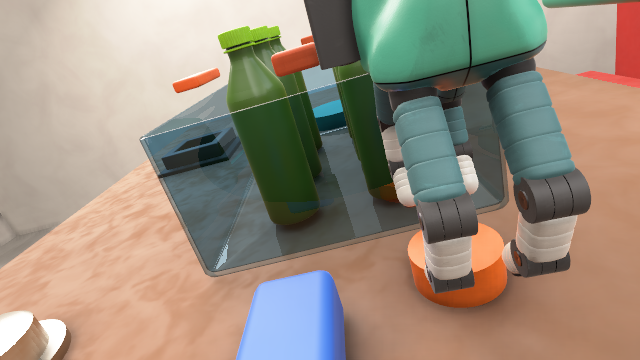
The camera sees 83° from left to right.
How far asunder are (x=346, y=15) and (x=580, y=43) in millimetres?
3425

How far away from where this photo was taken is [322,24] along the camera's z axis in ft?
0.513

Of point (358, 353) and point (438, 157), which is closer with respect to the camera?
point (438, 157)

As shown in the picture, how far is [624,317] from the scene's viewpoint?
0.178 meters

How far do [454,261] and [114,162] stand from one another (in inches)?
143.91

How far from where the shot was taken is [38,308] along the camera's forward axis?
350mm

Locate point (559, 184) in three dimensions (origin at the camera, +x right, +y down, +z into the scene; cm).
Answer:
(8.1, 0.2, 12.3)

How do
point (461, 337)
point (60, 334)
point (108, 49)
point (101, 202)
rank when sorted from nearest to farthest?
1. point (461, 337)
2. point (60, 334)
3. point (101, 202)
4. point (108, 49)

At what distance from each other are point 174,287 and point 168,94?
3.027 m

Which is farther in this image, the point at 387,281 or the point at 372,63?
the point at 387,281

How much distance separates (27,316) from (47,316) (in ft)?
0.214

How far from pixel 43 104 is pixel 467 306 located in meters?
3.810

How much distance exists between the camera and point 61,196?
341.0cm

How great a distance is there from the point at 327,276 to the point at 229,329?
8.8 cm

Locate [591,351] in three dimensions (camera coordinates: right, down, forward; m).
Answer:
(0.125, 0.079, 0.167)

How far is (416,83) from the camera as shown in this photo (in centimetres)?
13.2

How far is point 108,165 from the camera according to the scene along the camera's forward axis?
327.5 centimetres

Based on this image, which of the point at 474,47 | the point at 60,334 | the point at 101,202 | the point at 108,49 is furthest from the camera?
the point at 108,49

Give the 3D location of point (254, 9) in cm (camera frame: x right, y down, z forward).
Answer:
(-49.3, -128.3, 274.3)

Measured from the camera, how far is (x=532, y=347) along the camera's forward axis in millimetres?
177

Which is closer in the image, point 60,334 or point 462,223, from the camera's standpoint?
point 462,223

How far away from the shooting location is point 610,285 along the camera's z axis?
0.197 meters

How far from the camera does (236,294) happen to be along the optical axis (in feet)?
0.926
